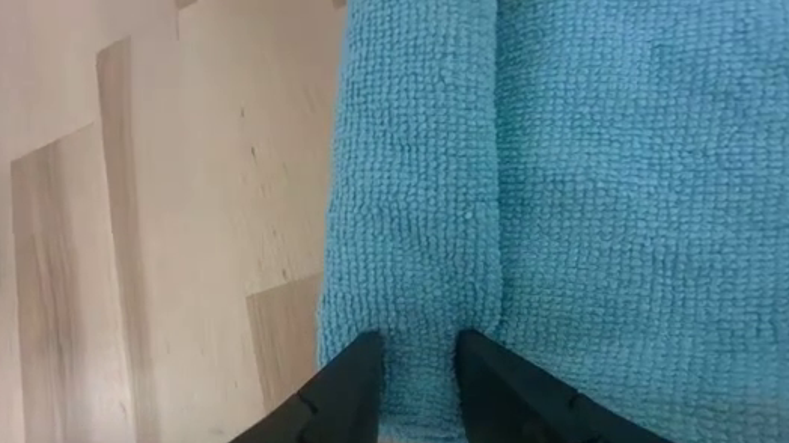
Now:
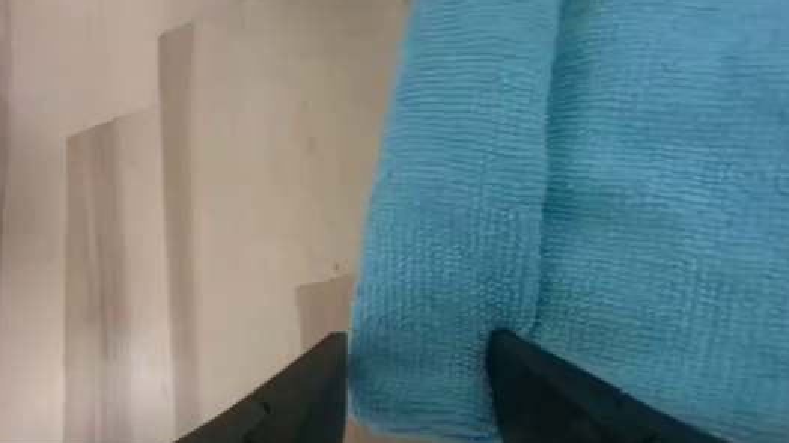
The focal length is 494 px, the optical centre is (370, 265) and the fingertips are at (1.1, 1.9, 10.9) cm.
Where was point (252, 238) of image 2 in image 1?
[200, 252]
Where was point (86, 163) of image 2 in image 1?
[32, 187]
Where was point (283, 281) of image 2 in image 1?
[234, 291]
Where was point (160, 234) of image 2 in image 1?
[110, 253]
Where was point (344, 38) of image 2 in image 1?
[281, 42]
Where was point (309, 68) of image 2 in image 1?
[248, 75]
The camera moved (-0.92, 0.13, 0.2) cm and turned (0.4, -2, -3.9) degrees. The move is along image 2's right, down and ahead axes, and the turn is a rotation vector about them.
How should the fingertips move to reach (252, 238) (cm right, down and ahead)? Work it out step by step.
Same point in image 1: (200, 252)
Lens distortion: small
Without the rotation = (200, 252) rotated by (-0.4, 2, 3.9) degrees = (220, 245)
Parallax in x = 220 − 252 = -32 px
Pixels from centre = 220 − 370 = -150 px
Depth = (focal length × move right − pixels from centre × move ahead) / parallax = (494 × (-0.92) − (-150) × 0.2) / (-32) = (-454.48 − (-30)) / (-32) = -424.48 / (-32) = 13.3 cm
Right of the camera = (x − centre x) × depth / focal length = (252 − 370) × 13.3 / 494 = -3.2 cm
Down from the camera = (y − centre y) × depth / focal length = (238 − 265) × 13.3 / 494 = -0.7 cm
Offset = (right, down, depth) − fingertips = (-3.2, -0.7, 13.3) − (1.1, 1.9, 10.9) = (-4.3, -2.6, 2.4) cm
Would closing now pinch that exact spot? no
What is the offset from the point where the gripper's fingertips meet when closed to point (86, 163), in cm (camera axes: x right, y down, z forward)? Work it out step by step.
Same point in image 1: (32, 187)
Lens distortion: small
Without the rotation = (32, 187) rotated by (-0.4, 2, 3.9) degrees = (63, 171)
Parallax in x = 63 − 86 = -23 px
Pixels from centre = 63 − 370 = -307 px
Depth = (focal length × move right − pixels from centre × move ahead) / parallax = (494 × (-0.92) − (-307) × 0.2) / (-23) = (-454.48 − (-61.4)) / (-23) = -393.08 / (-23) = 17.1 cm
Right of the camera = (x − centre x) × depth / focal length = (86 − 370) × 17.1 / 494 = -9.8 cm
Down from the camera = (y − centre y) × depth / focal length = (163 − 265) × 17.1 / 494 = -3.5 cm
Offset = (right, down, depth) − fingertips = (-9.8, -3.5, 17.1) − (1.1, 1.9, 10.9) = (-10.9, -5.4, 6.2) cm
Would closing now pinch that exact spot? no
